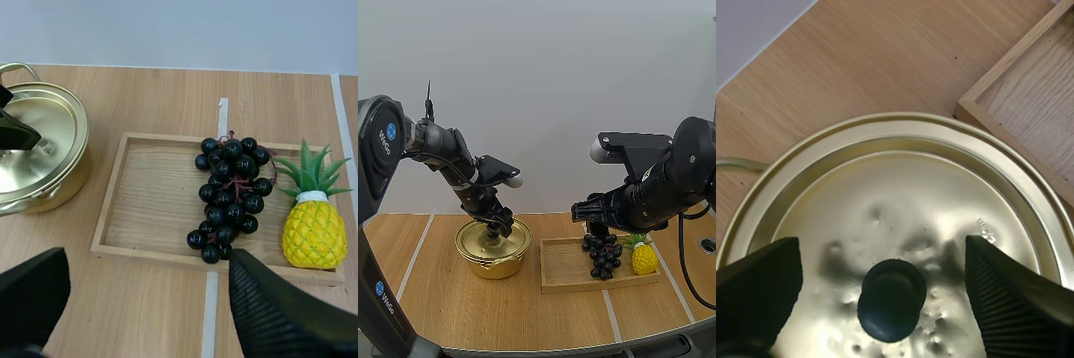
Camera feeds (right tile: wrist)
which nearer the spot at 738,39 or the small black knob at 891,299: the small black knob at 891,299
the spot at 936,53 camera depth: 22.5 cm
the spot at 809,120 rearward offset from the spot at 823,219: 8.6 cm
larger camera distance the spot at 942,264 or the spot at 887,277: the spot at 942,264
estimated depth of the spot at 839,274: 13.3 cm
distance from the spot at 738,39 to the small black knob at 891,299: 24.3 cm
